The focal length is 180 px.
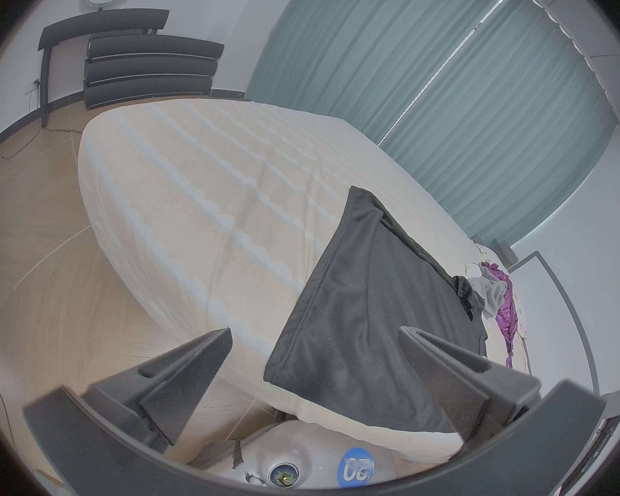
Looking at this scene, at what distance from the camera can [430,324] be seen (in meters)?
0.28

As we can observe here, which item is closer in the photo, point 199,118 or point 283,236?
point 283,236

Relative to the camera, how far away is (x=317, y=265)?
237mm

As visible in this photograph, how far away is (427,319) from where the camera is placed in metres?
0.28

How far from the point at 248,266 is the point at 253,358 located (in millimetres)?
96

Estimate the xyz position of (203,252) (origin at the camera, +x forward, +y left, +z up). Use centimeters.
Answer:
(17.4, 11.1, -0.5)

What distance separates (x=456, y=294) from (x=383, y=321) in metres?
0.36

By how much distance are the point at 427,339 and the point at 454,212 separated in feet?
6.40

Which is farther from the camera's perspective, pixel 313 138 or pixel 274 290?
pixel 313 138

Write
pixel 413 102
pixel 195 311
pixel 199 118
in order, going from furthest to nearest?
pixel 413 102 > pixel 199 118 > pixel 195 311

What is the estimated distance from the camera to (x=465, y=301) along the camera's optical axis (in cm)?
40.0

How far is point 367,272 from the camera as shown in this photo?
26.8 cm

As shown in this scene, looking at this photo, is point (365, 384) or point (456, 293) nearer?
point (365, 384)

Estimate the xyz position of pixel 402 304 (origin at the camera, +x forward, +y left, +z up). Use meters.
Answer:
(0.274, -0.152, -0.094)

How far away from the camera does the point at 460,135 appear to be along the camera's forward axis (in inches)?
41.93

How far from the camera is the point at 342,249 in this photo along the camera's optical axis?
0.27 metres

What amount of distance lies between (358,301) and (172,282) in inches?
8.53

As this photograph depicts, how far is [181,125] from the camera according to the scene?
25.6 centimetres

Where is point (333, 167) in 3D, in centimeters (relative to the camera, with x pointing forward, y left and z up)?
(46.2, -6.2, 21.5)

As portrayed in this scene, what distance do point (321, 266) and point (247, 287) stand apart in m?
0.10

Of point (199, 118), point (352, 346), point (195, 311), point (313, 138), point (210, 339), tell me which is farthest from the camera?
point (313, 138)

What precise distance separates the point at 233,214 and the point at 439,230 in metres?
0.83

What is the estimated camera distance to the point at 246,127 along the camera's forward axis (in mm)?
372
